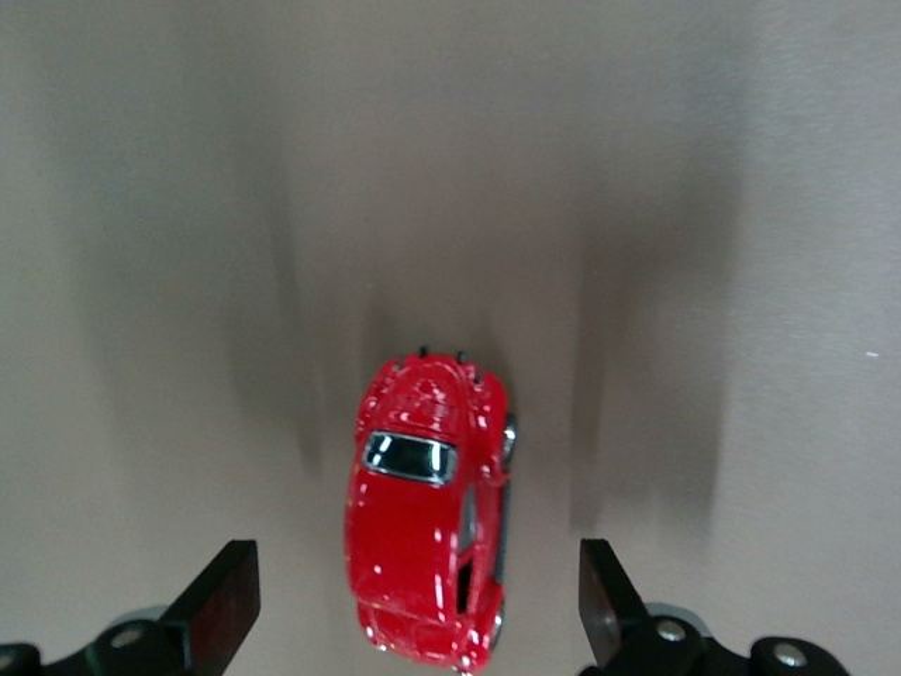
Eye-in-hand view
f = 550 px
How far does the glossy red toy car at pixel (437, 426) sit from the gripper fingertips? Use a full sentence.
Measured at the fingertips, my distance to the glossy red toy car at pixel (437, 426) is 52 mm.

